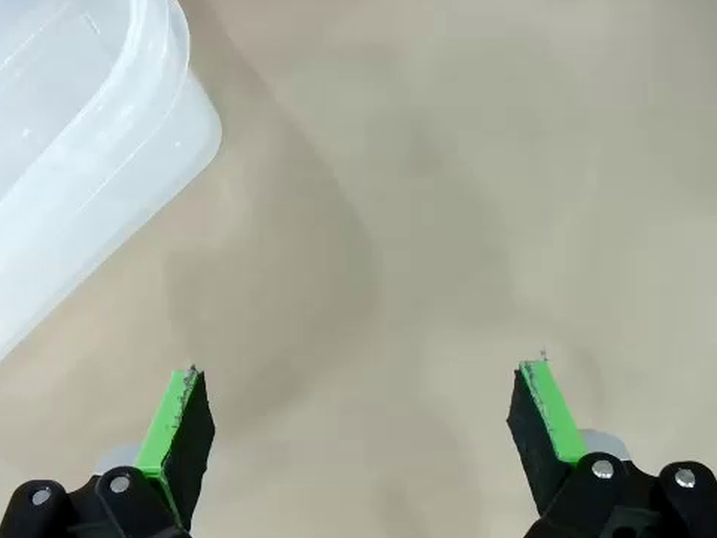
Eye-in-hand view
The surface at (x=589, y=491) lies at roughly 90mm from the camera.
Ranking the surface at (x=3, y=297) and the surface at (x=237, y=136) by depth, the farther comes out as the surface at (x=237, y=136).
The depth of the surface at (x=406, y=124) is 245mm.
Measured from the camera, the surface at (x=361, y=209) is 246mm away.
